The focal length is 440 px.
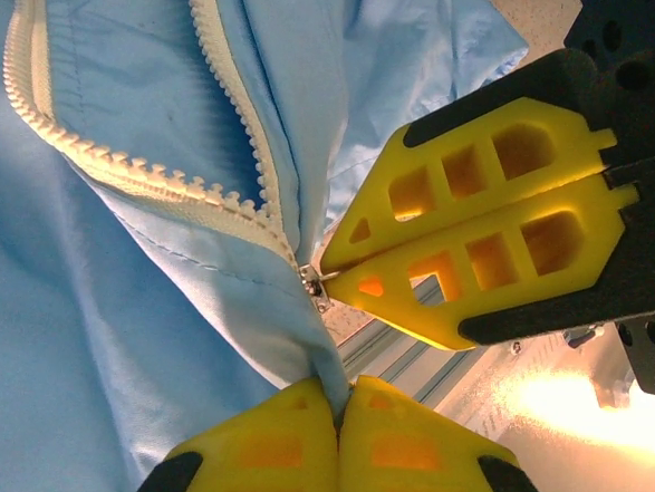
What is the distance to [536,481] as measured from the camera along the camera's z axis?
0.37 metres

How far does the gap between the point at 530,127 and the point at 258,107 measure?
0.308 feet

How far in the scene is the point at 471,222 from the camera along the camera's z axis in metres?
0.09

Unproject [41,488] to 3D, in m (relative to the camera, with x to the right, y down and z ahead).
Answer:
(-0.102, 0.086, 0.154)

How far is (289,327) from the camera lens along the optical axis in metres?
0.09

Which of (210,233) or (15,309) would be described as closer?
(210,233)

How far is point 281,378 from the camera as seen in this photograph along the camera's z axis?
0.322ft

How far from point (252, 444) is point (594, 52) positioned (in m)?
0.11

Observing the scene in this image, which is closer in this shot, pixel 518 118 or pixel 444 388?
pixel 518 118

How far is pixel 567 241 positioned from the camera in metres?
0.08

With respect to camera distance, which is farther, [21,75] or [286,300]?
[21,75]

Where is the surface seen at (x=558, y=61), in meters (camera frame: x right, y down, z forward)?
(0.044, -0.035, 0.082)

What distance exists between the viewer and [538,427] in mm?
380

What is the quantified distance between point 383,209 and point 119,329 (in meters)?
0.12

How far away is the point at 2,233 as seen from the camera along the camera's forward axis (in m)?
0.14

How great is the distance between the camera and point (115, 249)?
0.522 ft

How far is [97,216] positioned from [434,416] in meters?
0.13

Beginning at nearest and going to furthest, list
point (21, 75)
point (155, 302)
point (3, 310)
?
point (21, 75) → point (3, 310) → point (155, 302)

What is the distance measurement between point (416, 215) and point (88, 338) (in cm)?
12.9

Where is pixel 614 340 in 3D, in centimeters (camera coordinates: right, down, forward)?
(33.6, 11.1, 50.0)

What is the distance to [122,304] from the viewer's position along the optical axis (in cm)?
16.3

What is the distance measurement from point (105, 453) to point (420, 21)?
0.890ft

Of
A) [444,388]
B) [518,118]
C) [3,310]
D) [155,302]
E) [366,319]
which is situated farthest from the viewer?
[444,388]
